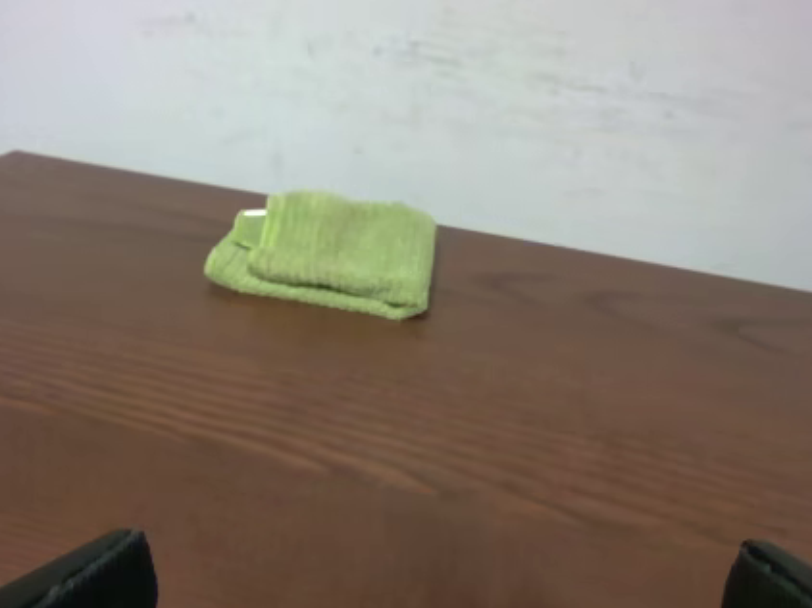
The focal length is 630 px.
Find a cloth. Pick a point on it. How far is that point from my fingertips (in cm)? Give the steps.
Where the fingertips would meet: at (430, 568), depth ~ 9.5 cm
Cloth: at (339, 253), depth ~ 48.1 cm
Forward = object depth - fingertip depth = 48.1 - 9.5 = 38.6 cm
Right of the fingertips ~ -7.4 cm
Down from the fingertips ~ -10.6 cm
Straight-line distance = sqrt(forward**2 + right**2 + down**2) = sqrt(38.6**2 + (-7.4)**2 + (-10.6)**2) = 40.7 cm
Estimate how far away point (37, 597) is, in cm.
7.0
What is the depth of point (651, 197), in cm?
59.3
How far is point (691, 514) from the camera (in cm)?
33.6
